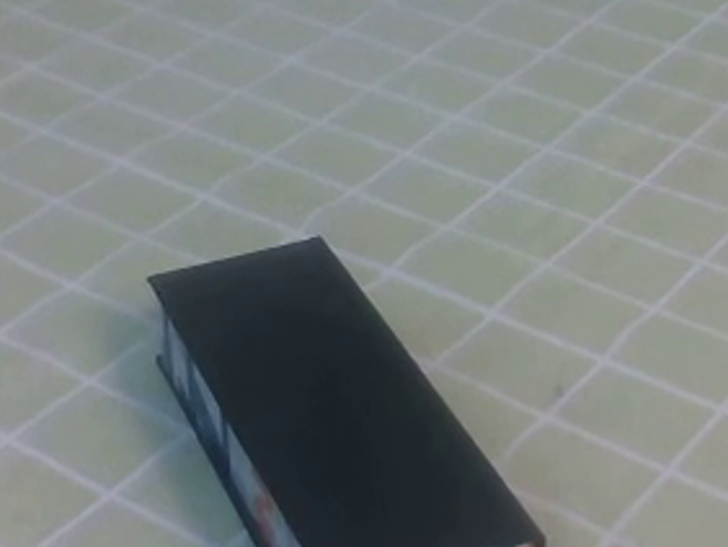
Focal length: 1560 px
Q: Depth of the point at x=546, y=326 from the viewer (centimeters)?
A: 60.0 cm
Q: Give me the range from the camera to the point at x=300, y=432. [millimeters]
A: 484 mm
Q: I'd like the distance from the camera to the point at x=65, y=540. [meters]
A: 0.496 m
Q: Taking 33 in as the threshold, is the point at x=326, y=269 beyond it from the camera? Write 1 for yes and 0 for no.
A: 0
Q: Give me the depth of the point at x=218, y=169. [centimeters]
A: 68.4 cm
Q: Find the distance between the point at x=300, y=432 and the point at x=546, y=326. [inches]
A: 5.9 in
